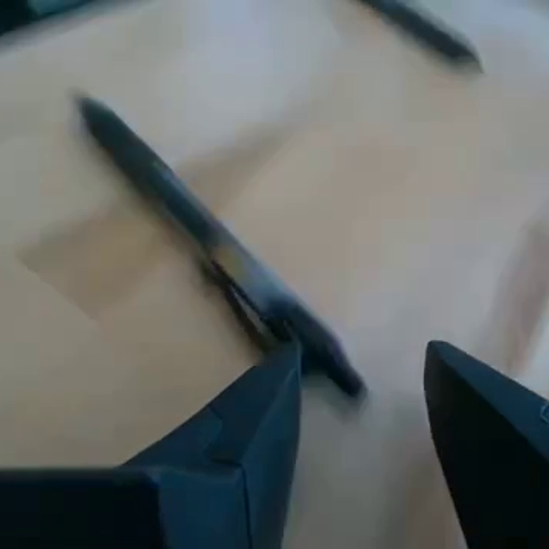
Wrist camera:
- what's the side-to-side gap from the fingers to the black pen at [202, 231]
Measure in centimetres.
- Something like 4.2cm to the left.
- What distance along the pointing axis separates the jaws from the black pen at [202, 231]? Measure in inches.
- 1.4in along the approach axis.
